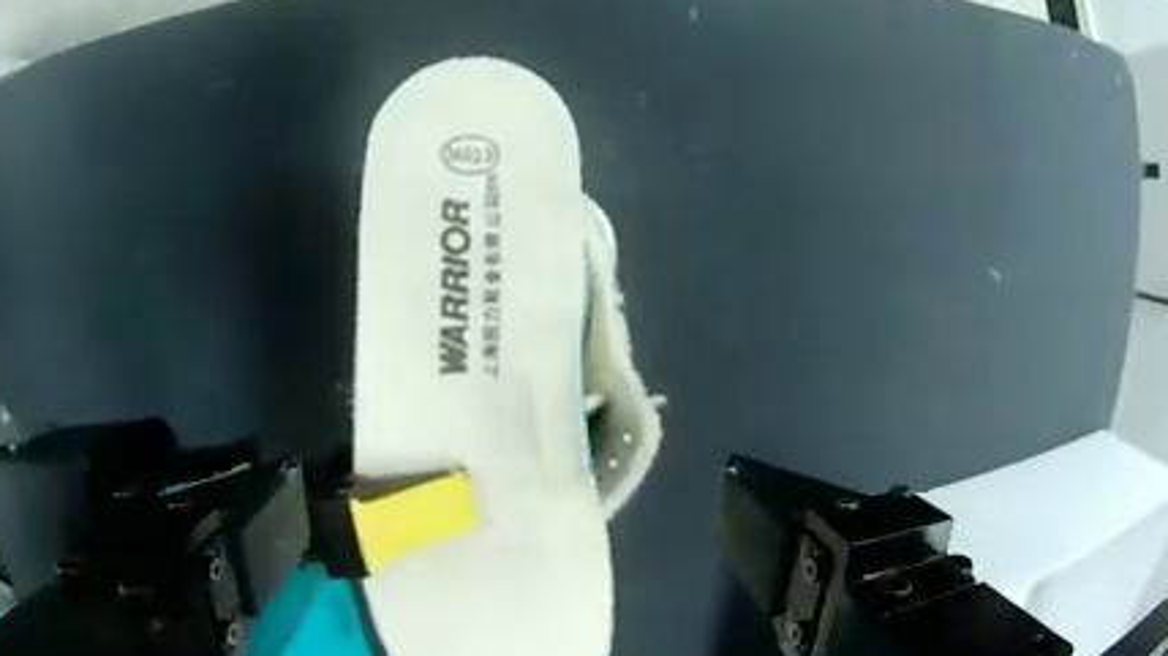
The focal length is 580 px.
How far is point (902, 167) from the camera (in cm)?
31.7
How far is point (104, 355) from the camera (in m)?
0.364
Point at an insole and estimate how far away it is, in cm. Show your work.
Location: (496, 619)
Opposite edges: (354, 411), (582, 395)
Apparent size = sqrt((582 - 354)**2 + (411 - 395)**2) = 229 px
Real size ~ 6.8 cm
Distance from the camera = focal length * real size / apparent size = 580 * 6.8 / 229 = 17.2 cm
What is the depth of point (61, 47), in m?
1.049
